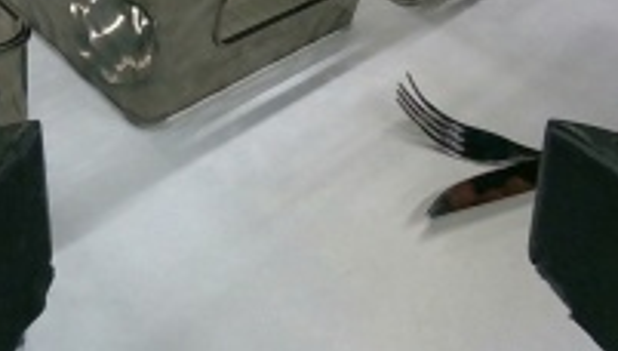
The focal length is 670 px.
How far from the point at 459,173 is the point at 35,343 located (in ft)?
0.621

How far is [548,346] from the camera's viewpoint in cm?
25.6

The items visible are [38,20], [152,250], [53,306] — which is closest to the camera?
[53,306]

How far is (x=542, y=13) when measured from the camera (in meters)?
0.419

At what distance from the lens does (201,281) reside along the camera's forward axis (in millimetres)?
236

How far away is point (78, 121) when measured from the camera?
0.270 metres

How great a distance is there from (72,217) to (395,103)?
6.45 inches

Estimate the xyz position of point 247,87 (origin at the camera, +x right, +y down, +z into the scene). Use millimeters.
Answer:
(-29, -41, 310)

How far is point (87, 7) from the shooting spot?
0.257 m

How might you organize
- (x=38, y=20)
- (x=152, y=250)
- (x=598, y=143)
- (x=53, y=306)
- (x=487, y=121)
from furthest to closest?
(x=487, y=121) → (x=38, y=20) → (x=152, y=250) → (x=53, y=306) → (x=598, y=143)

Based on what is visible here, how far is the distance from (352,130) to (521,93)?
0.106m

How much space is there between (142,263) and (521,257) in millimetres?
150

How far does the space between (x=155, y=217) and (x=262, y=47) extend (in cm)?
9.9

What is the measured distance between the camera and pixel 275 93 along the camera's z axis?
0.312m

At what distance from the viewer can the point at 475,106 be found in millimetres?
342

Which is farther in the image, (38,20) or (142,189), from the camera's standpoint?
(38,20)

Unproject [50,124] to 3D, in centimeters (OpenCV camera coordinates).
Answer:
(-10.7, -2.1, 26.6)

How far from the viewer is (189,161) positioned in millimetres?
271

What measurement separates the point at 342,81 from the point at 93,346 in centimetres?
17.7

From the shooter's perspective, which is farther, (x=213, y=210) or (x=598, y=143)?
(x=213, y=210)

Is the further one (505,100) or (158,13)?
(505,100)

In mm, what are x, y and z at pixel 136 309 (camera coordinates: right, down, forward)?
(-58, 44, 223)

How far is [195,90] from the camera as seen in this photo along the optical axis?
28.5 centimetres
